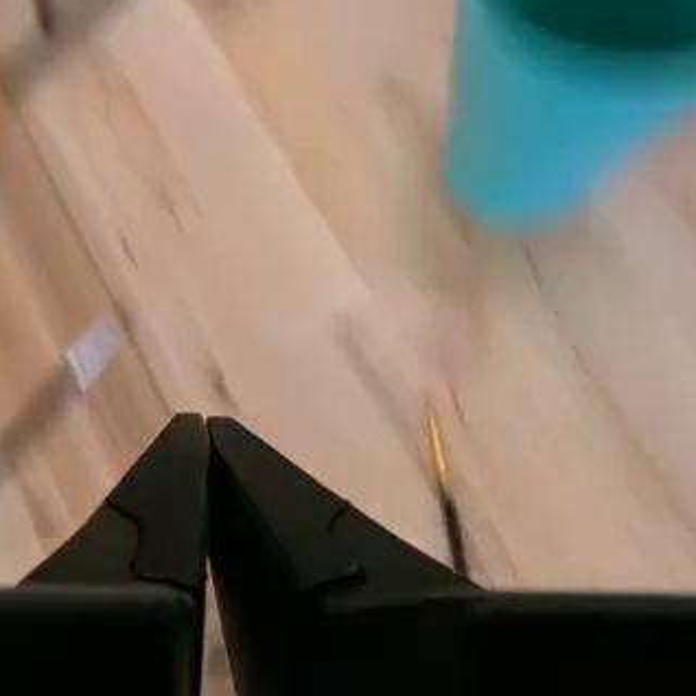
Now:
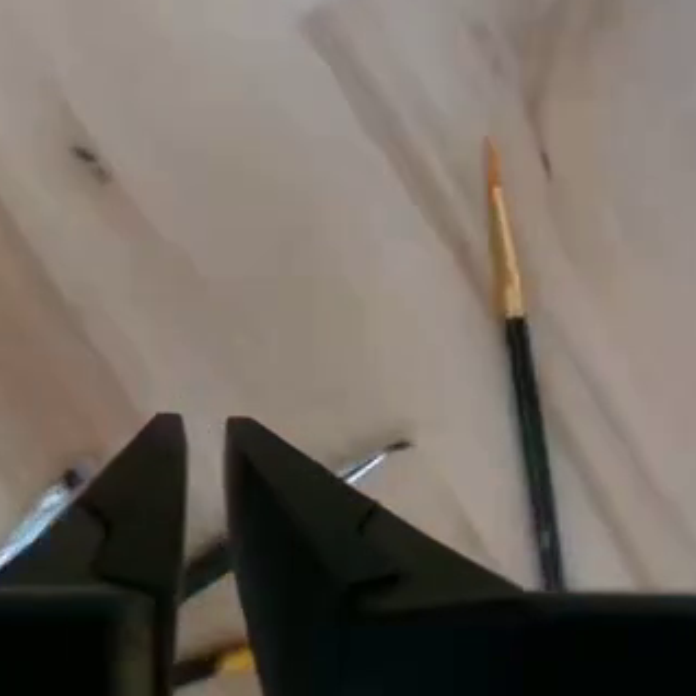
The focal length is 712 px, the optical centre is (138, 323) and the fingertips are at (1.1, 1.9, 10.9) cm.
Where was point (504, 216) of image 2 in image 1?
[435, 430]
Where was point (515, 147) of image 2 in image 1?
[442, 399]
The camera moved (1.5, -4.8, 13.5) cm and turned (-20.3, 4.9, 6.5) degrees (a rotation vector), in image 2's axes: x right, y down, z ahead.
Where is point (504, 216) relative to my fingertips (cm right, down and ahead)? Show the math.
Match in image 1: (435, 430)
Lens distortion: small
Without the rotation = (435, 430) rotated by (20.3, -4.9, -6.5) degrees = (366, 145)
Shift in x = 366 - 504 = -138 px
Pixels from centre = 366 - 138 = 228 px
Depth = (focal length * move right - pixels from centre * move ahead) / shift = (712 * 1.5 - 228 * 13.5) / (-138) = (1068 - 3078) / (-138) = -2010 / (-138) = 14.6 cm
Right of the camera = (x - centre x) * depth / focal length = (504 - 138) * 14.6 / 712 = 7.5 cm
Down from the camera = (y - centre y) * depth / focal length = (216 - 323) * 14.6 / 712 = -2.2 cm
From the fingertips = (right, down, depth) - fingertips = (7.5, -2.2, 14.6) - (1.1, 1.9, 10.9) = (6.4, -4.1, 3.7) cm
Would closing now pinch that exact spot? no
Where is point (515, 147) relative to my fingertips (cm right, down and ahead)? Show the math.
Match in image 1: (442, 399)
Lens distortion: small
Without the rotation = (442, 399) rotated by (20.3, -4.9, -6.5) degrees = (373, 113)
Shift in x = 373 - 515 = -142 px
Pixels from centre = 373 - 138 = 235 px
Depth = (focal length * move right - pixels from centre * move ahead) / shift = (712 * 1.5 - 235 * 13.5) / (-142) = (1068 - 3172.5) / (-142) = -2104.5 / (-142) = 14.8 cm
Right of the camera = (x - centre x) * depth / focal length = (515 - 138) * 14.8 / 712 = 7.8 cm
Down from the camera = (y - centre y) * depth / focal length = (147 - 323) * 14.8 / 712 = -3.7 cm
From the fingertips = (right, down, depth) - fingertips = (7.8, -3.7, 14.8) - (1.1, 1.9, 10.9) = (6.7, -5.6, 3.9) cm
Would closing now pinch that exact spot? no
